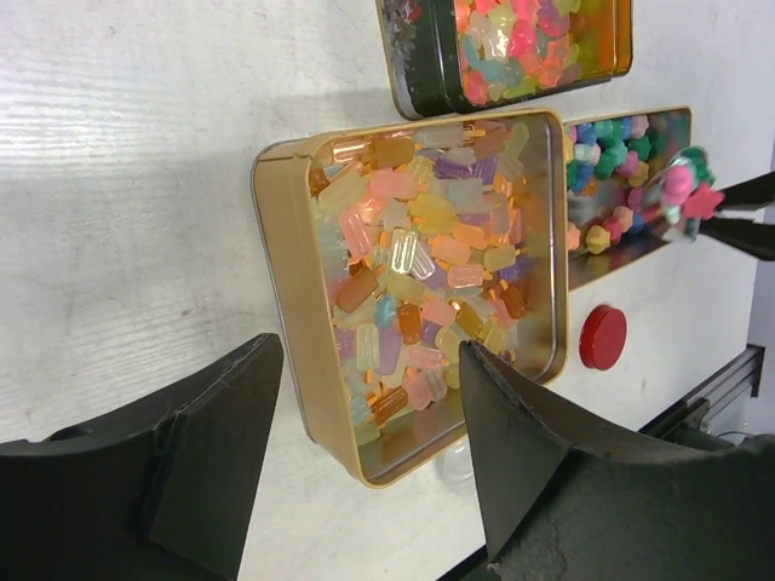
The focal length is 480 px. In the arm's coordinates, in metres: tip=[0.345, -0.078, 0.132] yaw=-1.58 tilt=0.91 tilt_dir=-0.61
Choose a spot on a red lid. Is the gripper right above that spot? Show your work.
Red lid: at (603, 332)
Spot straight below the gripper: (239, 294)
Offset right in the picture ≈ 0.345 m
Offset up in the picture ≈ -0.068 m
Picture right, in the arm's axes = (cos(yaw), sin(yaw)) = (cos(-1.58), sin(-1.58)) = (-0.009, -1.000)
Picture up, in the arm's axes = (-sin(yaw), cos(yaw)) = (1.000, -0.009)
Move = offset right × picture right + offset up × picture up = 0.345 × (-0.009, -1.000) + (-0.068) × (1.000, -0.009) = (-0.071, -0.344) m
Goal = tip + move = (0.345, -0.078) + (-0.071, -0.344) = (0.274, -0.422) m
Length of the move = √((-0.071)² + (-0.344)²) = 0.351 m
Lined up (within 0.02 m)? 0.351 ≥ 0.02, so no
